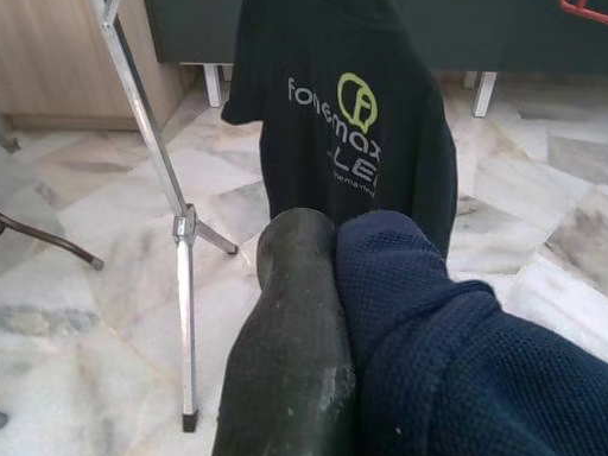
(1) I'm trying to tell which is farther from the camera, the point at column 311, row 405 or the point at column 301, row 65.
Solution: The point at column 301, row 65
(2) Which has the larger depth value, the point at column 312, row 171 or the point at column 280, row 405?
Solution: The point at column 312, row 171
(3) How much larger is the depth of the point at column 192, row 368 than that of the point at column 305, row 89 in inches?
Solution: 10.1 inches
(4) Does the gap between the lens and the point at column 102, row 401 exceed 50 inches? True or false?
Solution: False
